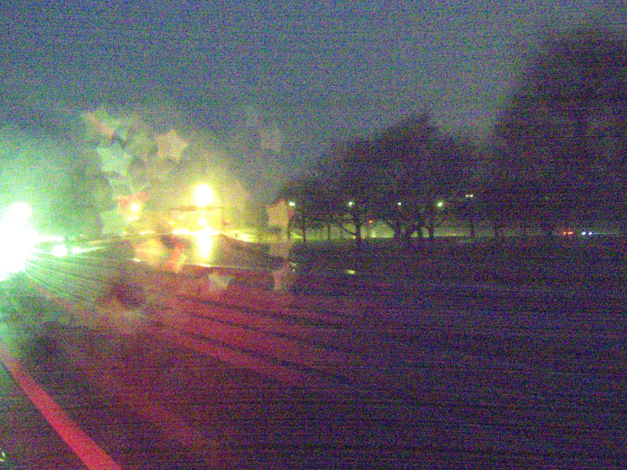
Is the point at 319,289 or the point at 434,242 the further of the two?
the point at 434,242

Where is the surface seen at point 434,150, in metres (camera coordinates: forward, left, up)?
(32.01, -9.50, 6.44)

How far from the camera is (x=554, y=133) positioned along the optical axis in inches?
662

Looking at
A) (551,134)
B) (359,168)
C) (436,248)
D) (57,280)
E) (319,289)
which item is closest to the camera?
(57,280)

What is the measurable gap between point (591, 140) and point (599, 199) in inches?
176

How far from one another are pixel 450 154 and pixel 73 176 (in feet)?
221

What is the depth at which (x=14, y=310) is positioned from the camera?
885 centimetres

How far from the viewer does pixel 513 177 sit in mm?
17103

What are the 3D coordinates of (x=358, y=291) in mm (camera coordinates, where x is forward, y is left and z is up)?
(10745, -1190, -1451)

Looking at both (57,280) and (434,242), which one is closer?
(57,280)

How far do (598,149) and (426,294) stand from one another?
10706 millimetres

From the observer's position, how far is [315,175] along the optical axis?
45.4 m

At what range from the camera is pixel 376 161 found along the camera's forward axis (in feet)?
97.5

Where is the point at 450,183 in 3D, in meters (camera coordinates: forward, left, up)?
(28.95, -9.75, 3.55)

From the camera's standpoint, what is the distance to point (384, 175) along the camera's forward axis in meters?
29.2

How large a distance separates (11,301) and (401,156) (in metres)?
26.8

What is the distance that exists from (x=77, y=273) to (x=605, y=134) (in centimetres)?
1912

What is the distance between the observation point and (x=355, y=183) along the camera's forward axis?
31.1m

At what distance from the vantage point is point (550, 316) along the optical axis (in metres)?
11.7

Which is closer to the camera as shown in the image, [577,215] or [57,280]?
[57,280]

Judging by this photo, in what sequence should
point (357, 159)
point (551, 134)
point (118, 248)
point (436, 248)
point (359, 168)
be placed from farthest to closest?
1. point (436, 248)
2. point (118, 248)
3. point (357, 159)
4. point (359, 168)
5. point (551, 134)

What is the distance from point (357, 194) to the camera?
3008cm

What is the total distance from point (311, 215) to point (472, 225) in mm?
19263
